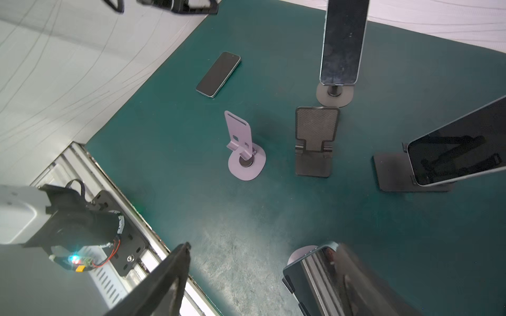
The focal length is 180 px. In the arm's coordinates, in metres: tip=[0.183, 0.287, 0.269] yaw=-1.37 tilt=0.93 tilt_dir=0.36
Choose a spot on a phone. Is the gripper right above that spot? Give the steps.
Phone: pixel (306, 276)
Where the gripper would land: (290, 246)
Error right in the picture ~ 0.024 m
Error up in the picture ~ -0.029 m
Picture right, in the arm's axes = (cos(yaw), sin(yaw)) = (cos(-1.37), sin(-1.37)) = (0.199, -0.980)
Picture up, in the arm's axes = (-sin(yaw), cos(yaw)) = (0.980, 0.199)
Move = error right * picture right + error up * picture up = 0.024 * (0.199, -0.980) + (-0.029) * (0.980, 0.199) = (-0.024, -0.029) m
Target = tip + move = (0.183, 0.287) + (-0.024, -0.029) = (0.159, 0.258) m
Length of the move = sqrt((-0.024)**2 + (-0.029)**2) = 0.038 m
Lined up (within 0.02 m)? 0.038 >= 0.02, so no
